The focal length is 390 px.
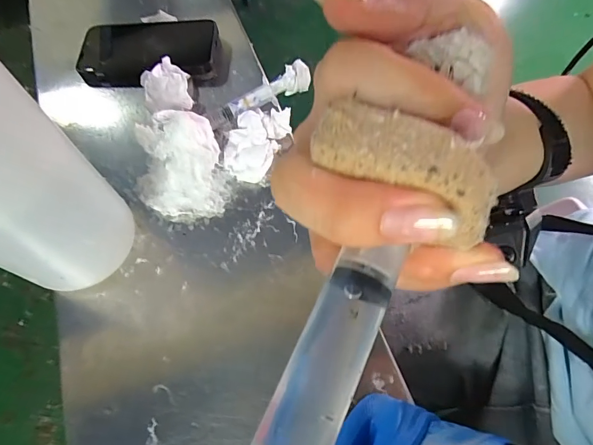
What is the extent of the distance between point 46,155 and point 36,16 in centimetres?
33.7

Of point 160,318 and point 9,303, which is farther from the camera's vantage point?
point 9,303

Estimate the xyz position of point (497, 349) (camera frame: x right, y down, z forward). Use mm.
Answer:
(198, 125, 385)

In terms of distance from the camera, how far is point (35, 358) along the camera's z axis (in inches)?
12.94

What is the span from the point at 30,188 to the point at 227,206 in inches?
5.90

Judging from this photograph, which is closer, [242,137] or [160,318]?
[160,318]

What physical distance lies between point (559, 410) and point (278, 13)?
1.564 m

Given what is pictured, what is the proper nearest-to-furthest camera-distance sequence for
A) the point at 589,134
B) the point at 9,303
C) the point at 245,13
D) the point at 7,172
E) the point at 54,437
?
the point at 7,172
the point at 589,134
the point at 54,437
the point at 9,303
the point at 245,13

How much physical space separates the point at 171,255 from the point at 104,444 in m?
0.142

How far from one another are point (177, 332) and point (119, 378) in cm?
5.1

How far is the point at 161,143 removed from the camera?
1.119ft

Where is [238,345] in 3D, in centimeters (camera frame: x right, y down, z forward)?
(-4.4, 9.4, 29.9)

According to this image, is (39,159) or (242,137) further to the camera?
(242,137)

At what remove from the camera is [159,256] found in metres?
0.329

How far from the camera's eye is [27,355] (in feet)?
1.084

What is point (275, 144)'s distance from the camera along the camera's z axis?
360mm

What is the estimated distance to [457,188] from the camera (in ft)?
0.274

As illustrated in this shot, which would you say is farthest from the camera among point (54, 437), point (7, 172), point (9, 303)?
point (9, 303)

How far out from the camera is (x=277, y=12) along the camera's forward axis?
5.037ft

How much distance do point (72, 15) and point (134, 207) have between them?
305mm

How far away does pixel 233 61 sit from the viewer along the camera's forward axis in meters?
0.434

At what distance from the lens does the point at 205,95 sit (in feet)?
1.341

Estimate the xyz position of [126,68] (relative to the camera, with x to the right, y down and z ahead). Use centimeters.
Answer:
(-19.7, -17.8, 45.4)
